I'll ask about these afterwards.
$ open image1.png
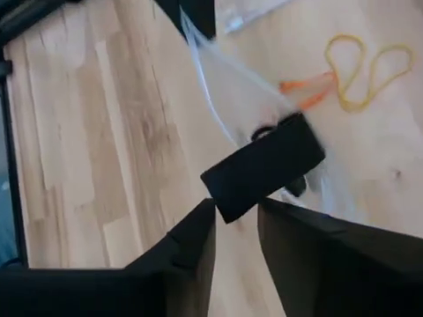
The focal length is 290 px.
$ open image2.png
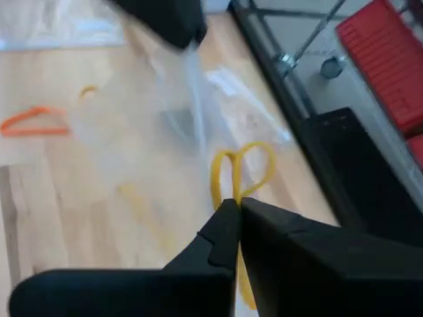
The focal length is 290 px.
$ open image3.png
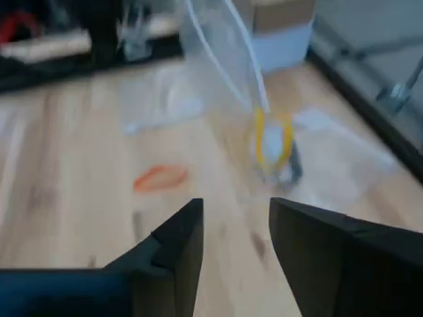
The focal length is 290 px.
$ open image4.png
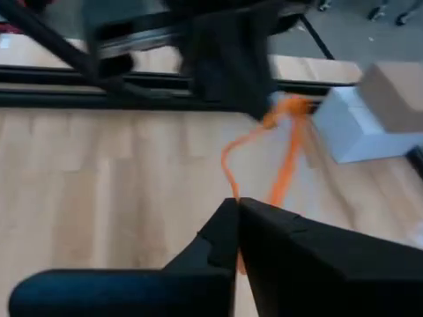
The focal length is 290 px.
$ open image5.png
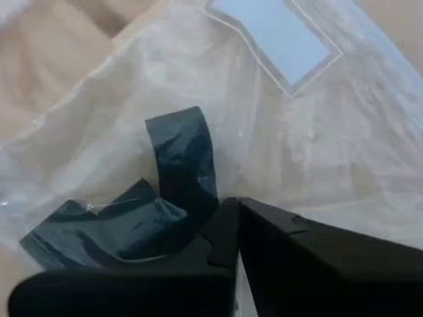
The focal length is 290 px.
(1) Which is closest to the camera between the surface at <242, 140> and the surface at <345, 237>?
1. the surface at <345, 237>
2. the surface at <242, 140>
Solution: 1.
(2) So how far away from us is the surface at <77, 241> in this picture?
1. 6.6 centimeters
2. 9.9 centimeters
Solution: 2.
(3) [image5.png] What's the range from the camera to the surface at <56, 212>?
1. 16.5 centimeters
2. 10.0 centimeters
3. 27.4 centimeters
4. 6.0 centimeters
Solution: 2.
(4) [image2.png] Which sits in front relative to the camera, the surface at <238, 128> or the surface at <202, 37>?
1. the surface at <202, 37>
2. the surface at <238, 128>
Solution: 1.
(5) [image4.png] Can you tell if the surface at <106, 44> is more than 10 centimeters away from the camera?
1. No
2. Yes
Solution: 2.
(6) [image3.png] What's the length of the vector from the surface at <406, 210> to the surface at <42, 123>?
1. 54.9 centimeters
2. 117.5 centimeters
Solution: 1.
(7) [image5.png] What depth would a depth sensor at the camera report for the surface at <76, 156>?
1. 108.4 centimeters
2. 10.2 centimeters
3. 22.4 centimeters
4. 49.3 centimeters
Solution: 2.
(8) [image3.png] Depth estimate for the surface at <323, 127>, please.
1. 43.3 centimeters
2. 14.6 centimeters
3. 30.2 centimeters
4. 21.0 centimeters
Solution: 1.
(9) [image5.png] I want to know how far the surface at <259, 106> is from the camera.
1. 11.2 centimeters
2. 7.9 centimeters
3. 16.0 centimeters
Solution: 1.
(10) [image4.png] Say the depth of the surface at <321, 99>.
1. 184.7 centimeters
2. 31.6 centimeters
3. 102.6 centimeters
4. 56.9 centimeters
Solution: 4.
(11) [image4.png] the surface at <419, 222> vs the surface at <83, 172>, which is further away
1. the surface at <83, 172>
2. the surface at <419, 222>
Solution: 2.
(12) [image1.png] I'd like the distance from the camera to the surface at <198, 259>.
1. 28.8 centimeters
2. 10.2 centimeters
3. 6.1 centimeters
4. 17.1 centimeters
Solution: 3.
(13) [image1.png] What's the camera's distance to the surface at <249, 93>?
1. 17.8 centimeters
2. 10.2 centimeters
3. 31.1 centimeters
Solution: 3.
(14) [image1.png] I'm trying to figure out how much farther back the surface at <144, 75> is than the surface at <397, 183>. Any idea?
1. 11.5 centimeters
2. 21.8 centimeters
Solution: 1.
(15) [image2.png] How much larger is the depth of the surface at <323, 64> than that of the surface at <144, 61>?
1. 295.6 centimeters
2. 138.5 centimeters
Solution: 2.
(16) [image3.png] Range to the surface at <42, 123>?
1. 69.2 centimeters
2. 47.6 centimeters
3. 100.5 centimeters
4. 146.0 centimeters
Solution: 2.
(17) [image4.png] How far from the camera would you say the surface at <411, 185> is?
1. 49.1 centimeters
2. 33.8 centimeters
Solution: 1.
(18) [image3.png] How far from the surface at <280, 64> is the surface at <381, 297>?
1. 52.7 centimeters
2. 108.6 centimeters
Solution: 1.
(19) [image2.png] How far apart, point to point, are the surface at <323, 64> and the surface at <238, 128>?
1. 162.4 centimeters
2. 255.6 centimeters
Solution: 1.
